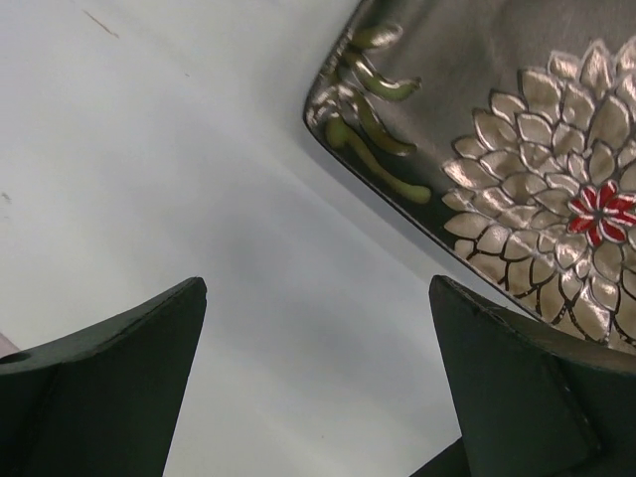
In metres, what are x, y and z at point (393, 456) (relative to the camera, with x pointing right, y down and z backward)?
(0.044, 0.132, -0.236)

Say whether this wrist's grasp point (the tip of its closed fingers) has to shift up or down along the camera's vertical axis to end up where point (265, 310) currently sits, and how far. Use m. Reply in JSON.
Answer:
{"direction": "down", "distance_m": 0.023}

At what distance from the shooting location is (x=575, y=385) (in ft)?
0.208

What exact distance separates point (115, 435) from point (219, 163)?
156 millimetres

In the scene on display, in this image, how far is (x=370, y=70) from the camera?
173 millimetres

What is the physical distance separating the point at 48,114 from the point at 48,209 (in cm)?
6.0

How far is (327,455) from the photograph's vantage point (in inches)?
9.73

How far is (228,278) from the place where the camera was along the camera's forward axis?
232mm

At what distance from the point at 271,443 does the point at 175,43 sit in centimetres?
24.9

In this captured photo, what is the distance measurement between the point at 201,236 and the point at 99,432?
15.7 centimetres

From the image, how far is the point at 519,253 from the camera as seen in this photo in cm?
17.9

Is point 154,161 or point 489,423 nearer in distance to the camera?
point 489,423

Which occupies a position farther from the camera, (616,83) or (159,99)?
(159,99)

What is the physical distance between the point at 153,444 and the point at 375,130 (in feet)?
0.484

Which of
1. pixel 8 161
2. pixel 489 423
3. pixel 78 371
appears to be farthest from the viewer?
pixel 8 161

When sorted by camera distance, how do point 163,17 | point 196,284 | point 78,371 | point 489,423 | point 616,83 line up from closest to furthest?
point 78,371 → point 489,423 → point 196,284 → point 616,83 → point 163,17

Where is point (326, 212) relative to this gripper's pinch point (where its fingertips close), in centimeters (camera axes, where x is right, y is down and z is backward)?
(0.5, -3.4, -5.9)

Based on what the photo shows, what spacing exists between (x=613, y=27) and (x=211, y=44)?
18.3cm

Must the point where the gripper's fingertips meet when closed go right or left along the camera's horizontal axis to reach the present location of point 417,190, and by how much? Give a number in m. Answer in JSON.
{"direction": "right", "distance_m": 0.047}

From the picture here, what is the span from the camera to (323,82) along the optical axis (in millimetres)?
173

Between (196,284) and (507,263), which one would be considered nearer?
(196,284)

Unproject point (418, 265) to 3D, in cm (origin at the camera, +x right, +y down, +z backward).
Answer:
(5.1, 1.3, -20.4)

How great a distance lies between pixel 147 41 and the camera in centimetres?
20.9

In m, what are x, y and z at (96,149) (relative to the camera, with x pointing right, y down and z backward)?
(-0.135, -0.055, -0.231)

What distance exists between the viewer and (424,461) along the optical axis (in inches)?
9.15

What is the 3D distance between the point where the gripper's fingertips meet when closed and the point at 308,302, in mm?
77

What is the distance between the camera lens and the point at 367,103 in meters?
0.177
